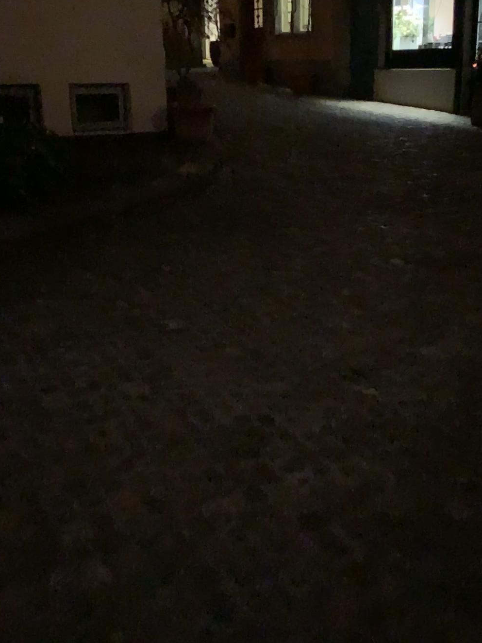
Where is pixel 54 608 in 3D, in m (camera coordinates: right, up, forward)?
(-0.46, -0.71, 1.96)

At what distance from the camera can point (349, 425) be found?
2.85 meters

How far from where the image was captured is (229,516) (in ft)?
7.64

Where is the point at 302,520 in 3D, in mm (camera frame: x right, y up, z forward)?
(183, -591, 2306)

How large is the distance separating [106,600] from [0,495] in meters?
0.62

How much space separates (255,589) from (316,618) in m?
0.19

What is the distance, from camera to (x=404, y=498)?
2.40 meters

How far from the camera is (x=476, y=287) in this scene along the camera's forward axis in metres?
4.36

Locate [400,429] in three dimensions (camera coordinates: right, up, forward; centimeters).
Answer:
(58, -39, 282)

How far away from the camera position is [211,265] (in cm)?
480

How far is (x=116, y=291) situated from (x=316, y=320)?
1166mm

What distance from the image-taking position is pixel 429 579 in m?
2.05

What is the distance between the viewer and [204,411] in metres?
2.97

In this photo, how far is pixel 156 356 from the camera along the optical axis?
3447mm

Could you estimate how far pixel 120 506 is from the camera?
2381 mm
